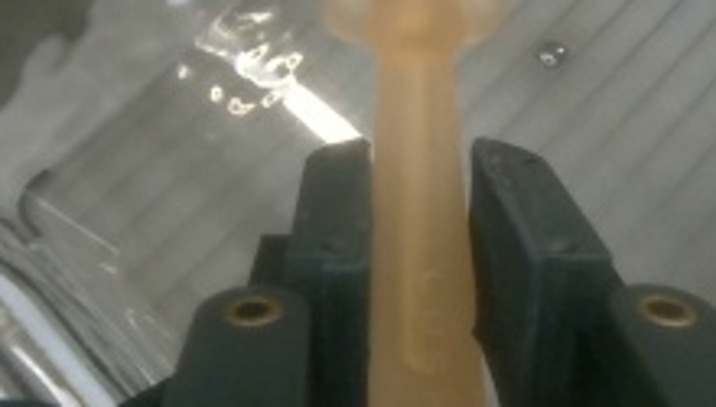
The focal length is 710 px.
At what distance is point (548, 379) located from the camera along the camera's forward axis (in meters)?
0.07

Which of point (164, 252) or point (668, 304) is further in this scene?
point (164, 252)

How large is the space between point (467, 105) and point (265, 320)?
0.13m

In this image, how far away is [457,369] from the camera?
82 millimetres

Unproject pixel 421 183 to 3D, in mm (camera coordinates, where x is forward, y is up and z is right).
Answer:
(84, 2, 8)

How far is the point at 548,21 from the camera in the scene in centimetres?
19.1

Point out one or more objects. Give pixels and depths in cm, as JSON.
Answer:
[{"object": "spoon", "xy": [418, 297], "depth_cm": 8.3}]

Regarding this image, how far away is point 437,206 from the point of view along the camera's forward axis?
3.32 inches

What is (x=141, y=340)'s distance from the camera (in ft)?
0.56

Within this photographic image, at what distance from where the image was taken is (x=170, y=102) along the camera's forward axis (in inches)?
7.45

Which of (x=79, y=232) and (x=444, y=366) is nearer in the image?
(x=444, y=366)

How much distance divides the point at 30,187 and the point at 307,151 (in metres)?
0.07

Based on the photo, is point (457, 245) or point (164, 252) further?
point (164, 252)

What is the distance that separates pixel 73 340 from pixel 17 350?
0.142ft

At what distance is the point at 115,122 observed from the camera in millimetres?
188

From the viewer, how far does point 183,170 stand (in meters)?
0.18

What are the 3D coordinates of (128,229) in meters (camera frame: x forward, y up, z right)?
(0.180, -0.006, -0.058)

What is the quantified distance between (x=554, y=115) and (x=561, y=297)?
12.0cm
